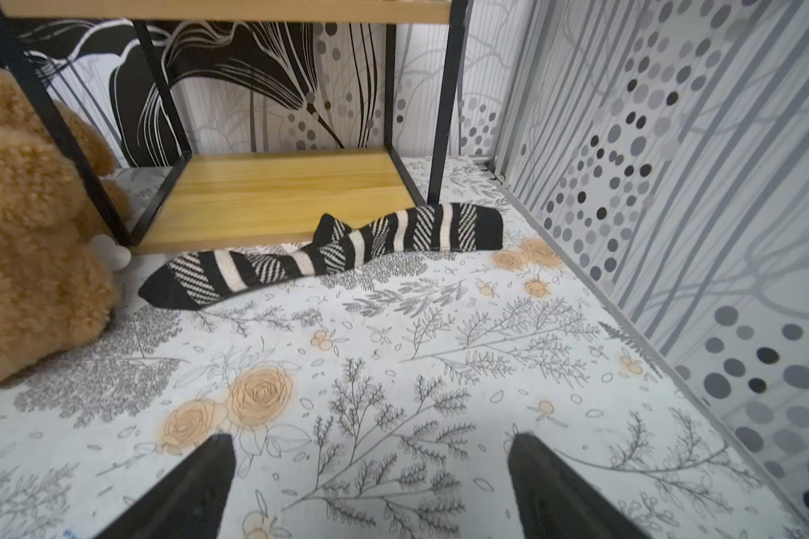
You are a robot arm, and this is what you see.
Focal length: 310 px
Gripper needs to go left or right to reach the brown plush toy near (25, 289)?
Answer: Left
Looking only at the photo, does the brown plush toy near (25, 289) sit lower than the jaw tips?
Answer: No
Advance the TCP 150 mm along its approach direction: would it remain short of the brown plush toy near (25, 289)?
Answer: No
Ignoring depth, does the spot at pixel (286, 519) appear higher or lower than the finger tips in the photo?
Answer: Lower
